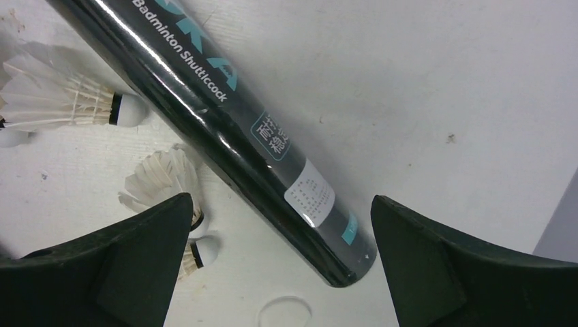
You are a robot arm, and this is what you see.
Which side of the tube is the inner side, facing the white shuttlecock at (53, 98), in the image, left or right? left
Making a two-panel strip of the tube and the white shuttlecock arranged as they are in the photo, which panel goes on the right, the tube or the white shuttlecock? the tube
